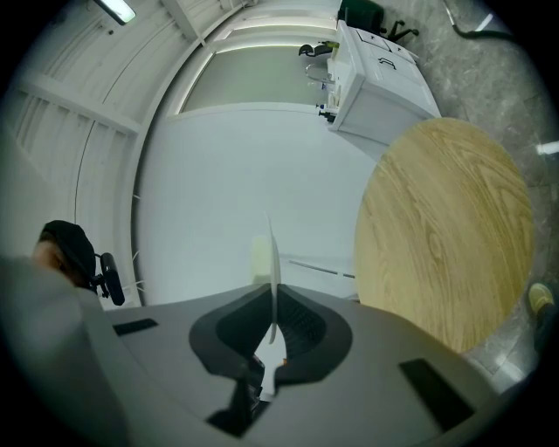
At what distance from the camera does the spot at [179, 283] appear? Reply in plain English. Answer: Around 96.7 centimetres.
Estimate the camera's range to the spot at [166, 222]. Reply in plain English. Answer: Estimated at 93.7 centimetres.
Estimate, in the real 3D scene, the distance from the spot at [179, 283] to the spot at [278, 223]. Reply in plain English. Answer: ~106.3 centimetres
What is the true 3D distance from the spot at [166, 222] to the spot at [317, 167]? Reply in plain English. Answer: I'd say 127.7 centimetres.
Find the distance between the spot at [308, 225] and the camera. Reply in plain English. Answer: 83.9 centimetres from the camera.
Can you measure the spot at [242, 259] to the spot at [244, 137]? Reply in plain English. Answer: Approximately 86.4 centimetres.
Need depth of the spot at [242, 259] from the camera. Reply in plain English. Answer: 89.4 centimetres.
Give the depth of the spot at [278, 223] relative to the camera. Reply in plain English. Answer: The spot at [278, 223] sits about 85.4 centimetres away.
